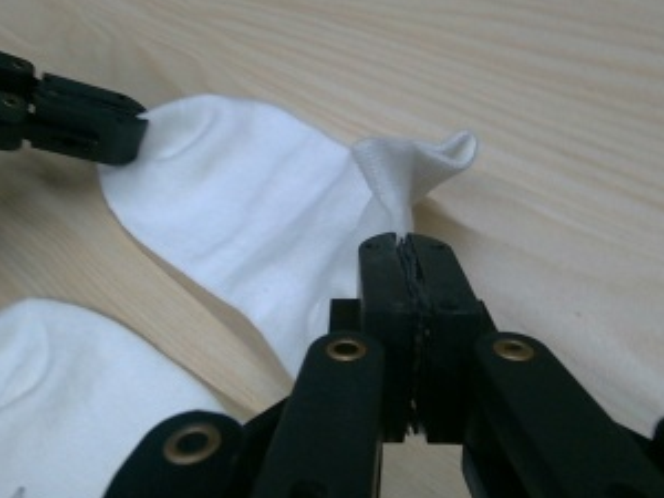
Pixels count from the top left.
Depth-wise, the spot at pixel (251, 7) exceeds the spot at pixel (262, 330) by 10 centimeters.
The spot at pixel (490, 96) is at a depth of 20 centimeters.
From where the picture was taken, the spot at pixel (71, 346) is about 18 centimeters away.
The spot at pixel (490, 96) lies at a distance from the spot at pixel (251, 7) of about 14 centimeters.
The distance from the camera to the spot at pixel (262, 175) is 20 centimeters.
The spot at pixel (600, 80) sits 19 centimeters from the camera.
